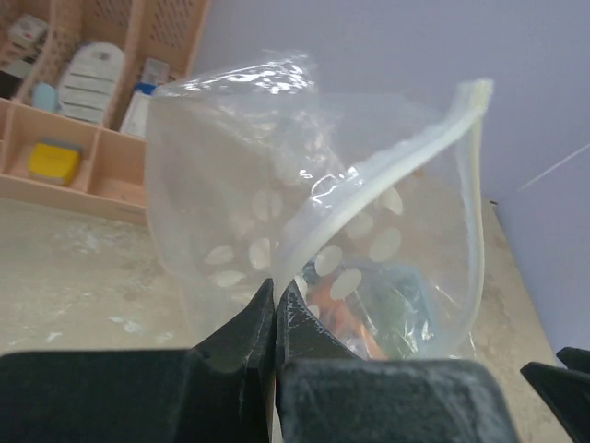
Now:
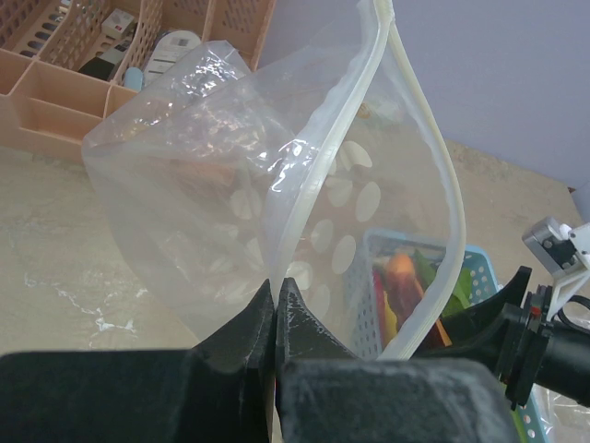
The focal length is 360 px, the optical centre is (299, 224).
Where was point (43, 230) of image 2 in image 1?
out of view
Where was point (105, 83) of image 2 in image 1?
[6, 102]
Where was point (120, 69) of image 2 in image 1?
[25, 85]
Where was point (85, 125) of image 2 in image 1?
out of view
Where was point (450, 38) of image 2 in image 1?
[381, 62]
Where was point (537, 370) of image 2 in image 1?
moved
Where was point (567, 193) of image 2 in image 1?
[490, 207]
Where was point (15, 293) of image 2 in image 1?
out of view
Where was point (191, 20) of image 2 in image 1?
[115, 33]
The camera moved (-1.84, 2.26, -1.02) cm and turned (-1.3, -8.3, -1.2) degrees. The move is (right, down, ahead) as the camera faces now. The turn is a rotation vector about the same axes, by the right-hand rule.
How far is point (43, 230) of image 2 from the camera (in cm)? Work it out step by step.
Same point in image 1: out of view, so can't triangulate
Depth: about 39.4 cm
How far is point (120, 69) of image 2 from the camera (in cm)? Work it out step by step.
Same point in image 1: (25, 85)
Lens distortion: small
Corrected for the turn = (25, 85) rotated by (1.3, 8.3, 1.2) degrees = (100, 84)
Disparity in x = 100 - 120 = -20 px
Pixels from centre = 100 - 299 = -199 px
Depth = (focal length * move right - pixels from centre * move ahead) / disparity = (360 * (-1.84) - (-199) * (-1.02)) / (-20) = (-662.4 - 202.98) / (-20) = -865.38 / (-20) = 43.3 cm
